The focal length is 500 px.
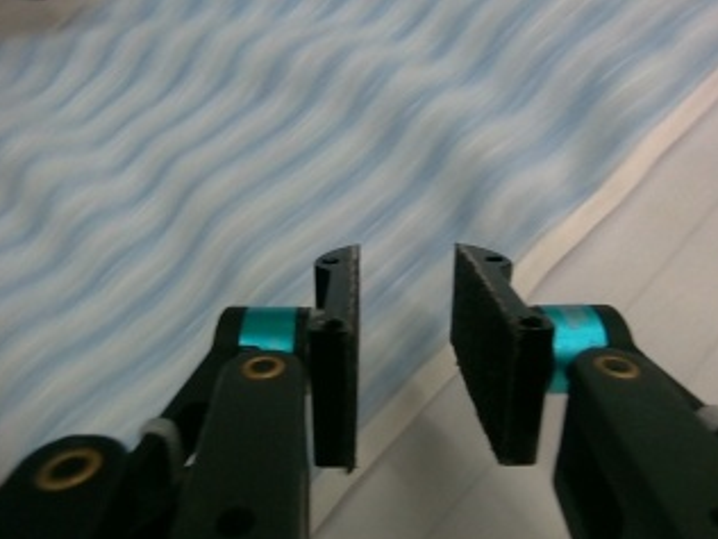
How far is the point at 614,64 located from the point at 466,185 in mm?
69

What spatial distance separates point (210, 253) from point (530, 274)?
9.7 centimetres

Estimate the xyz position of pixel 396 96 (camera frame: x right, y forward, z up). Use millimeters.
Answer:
(13, 176, 61)

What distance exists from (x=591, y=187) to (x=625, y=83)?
1.76 inches

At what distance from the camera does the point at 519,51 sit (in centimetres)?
17.6

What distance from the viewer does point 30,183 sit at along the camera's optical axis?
0.19 m

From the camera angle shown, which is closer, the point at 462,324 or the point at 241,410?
the point at 241,410

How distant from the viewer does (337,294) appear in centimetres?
8.3

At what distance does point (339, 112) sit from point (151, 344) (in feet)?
0.33

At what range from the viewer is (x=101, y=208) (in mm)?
176

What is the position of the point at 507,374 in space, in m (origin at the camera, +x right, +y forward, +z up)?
(0.022, 0.075, -0.016)

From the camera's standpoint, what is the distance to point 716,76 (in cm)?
15.5

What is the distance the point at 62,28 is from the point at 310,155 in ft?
0.56

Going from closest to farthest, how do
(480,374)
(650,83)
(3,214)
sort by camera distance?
(480,374) → (650,83) → (3,214)

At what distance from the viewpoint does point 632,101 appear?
0.16m

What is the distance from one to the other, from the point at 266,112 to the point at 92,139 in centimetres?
7.4

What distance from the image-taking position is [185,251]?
0.522ft

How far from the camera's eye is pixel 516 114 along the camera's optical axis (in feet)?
0.53

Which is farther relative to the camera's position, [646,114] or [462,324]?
[646,114]

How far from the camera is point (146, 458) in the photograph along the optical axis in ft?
0.20

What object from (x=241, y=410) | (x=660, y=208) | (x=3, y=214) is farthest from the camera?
(x=3, y=214)

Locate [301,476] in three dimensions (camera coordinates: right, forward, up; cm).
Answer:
(-0.6, 5.2, -2.2)
